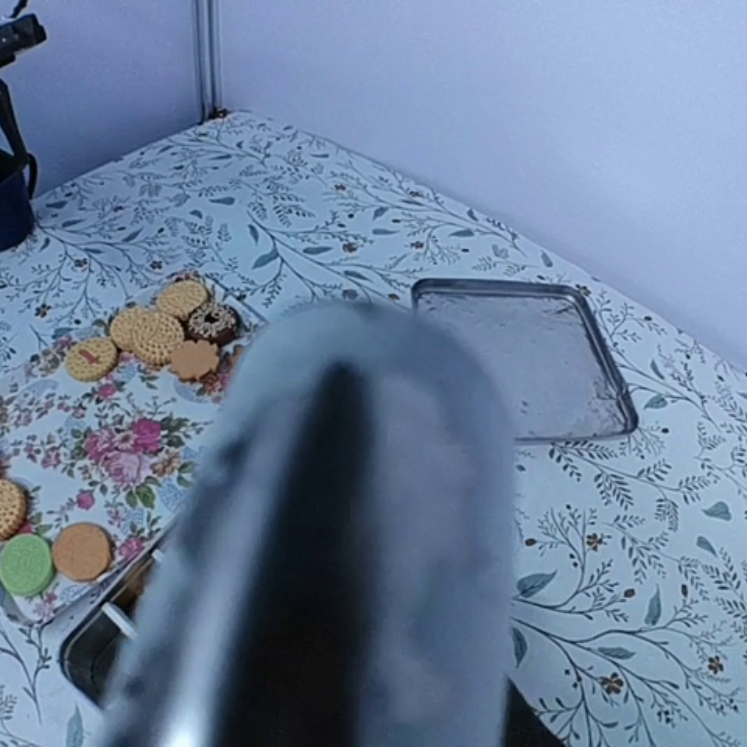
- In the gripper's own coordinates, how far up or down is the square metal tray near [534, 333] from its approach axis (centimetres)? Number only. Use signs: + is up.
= -8.6
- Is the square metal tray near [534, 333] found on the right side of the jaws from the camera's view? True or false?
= True.
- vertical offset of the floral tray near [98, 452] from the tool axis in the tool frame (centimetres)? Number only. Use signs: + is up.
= -12.1
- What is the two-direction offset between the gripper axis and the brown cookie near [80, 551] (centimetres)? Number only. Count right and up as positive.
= -18.8, -14.9
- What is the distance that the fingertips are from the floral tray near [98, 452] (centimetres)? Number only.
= 33.2
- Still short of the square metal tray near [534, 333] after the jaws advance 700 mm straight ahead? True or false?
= False.
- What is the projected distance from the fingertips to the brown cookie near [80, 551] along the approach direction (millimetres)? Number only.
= 160
